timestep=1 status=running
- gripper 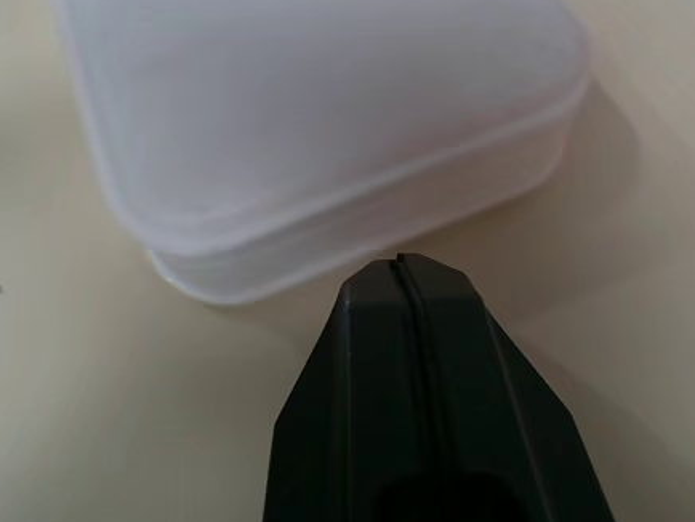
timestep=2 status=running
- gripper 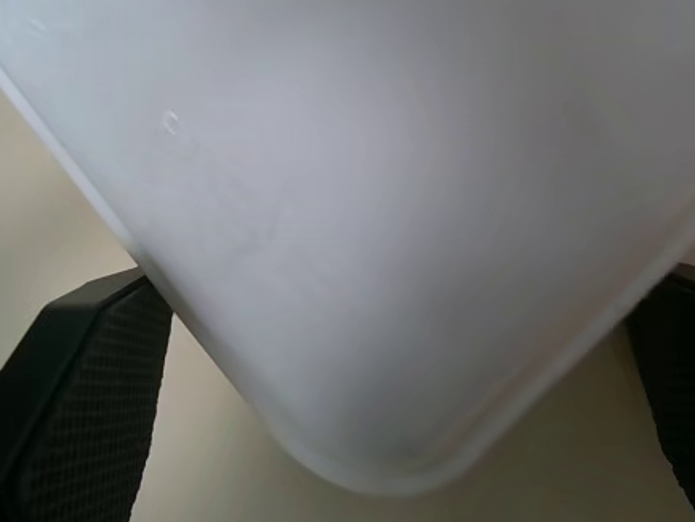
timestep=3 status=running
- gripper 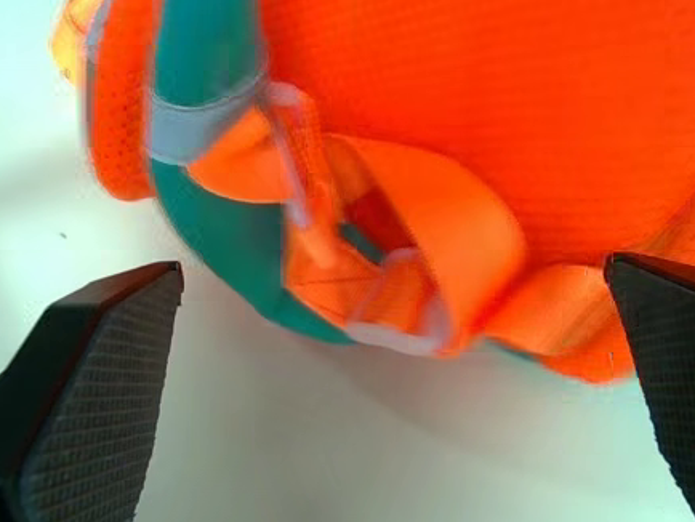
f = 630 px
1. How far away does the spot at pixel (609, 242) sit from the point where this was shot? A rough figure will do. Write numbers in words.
twelve centimetres
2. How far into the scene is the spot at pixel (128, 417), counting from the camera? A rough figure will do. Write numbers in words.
eight centimetres
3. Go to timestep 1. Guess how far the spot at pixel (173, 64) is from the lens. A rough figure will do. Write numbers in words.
nine centimetres
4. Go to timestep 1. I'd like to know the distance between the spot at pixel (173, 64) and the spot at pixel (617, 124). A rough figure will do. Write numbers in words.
eight centimetres
